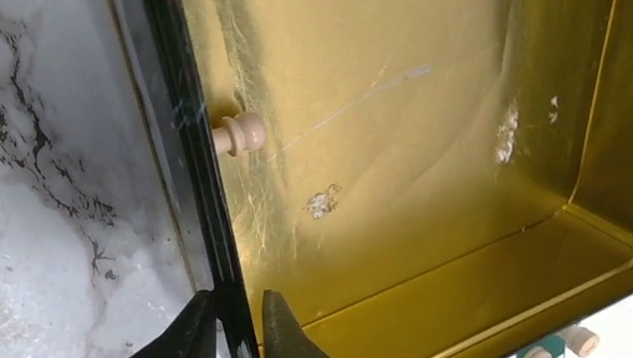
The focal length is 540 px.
is the spot at (103, 9) further away than 66 mm from cam
[1] No
[2] Yes
Answer: [2]
what depth is the spot at (159, 75) at
[1] 30 mm
[2] 63 mm
[3] 133 mm
[4] 14 mm
Answer: [3]
Hey, which is nearer the camera, the spot at (110, 357) or the spot at (82, 18)?
[1] the spot at (110, 357)
[2] the spot at (82, 18)
Answer: [2]
What is the distance between the camera and the spot at (389, 0)?
[1] 169 mm
[2] 83 mm
[3] 118 mm
Answer: [1]
How far away from the viewer does the spot at (312, 163) sit?
[1] 175 mm
[2] 26 mm
[3] 93 mm
[4] 49 mm
Answer: [1]
How far away from the viewer does the spot at (516, 204) sit?
[1] 127 mm
[2] 69 mm
[3] 234 mm
Answer: [3]
